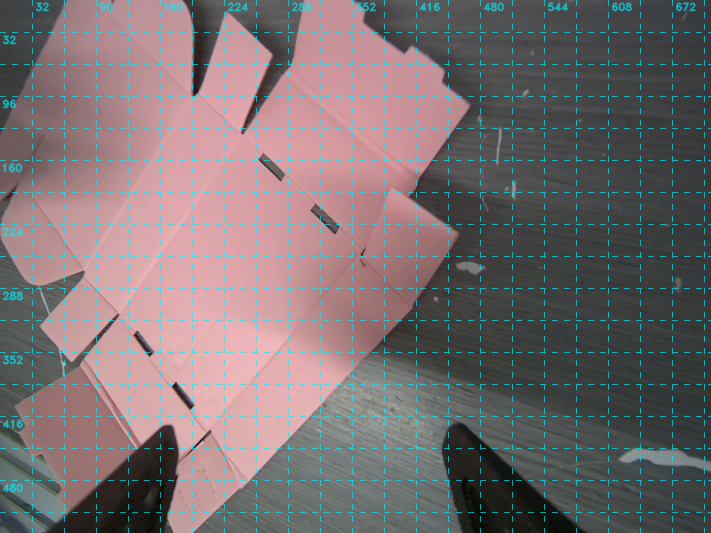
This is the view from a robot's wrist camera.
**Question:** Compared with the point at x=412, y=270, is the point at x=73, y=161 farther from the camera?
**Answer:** Yes.

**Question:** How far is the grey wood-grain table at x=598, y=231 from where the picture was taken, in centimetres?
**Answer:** 15.3 cm.

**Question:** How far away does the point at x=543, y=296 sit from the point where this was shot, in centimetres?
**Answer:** 15.7 cm.

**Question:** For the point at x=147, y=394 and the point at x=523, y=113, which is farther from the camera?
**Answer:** The point at x=147, y=394.

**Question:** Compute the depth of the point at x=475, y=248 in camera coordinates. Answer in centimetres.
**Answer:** 16.0 cm.

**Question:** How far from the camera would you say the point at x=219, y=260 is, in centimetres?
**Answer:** 18.0 cm.

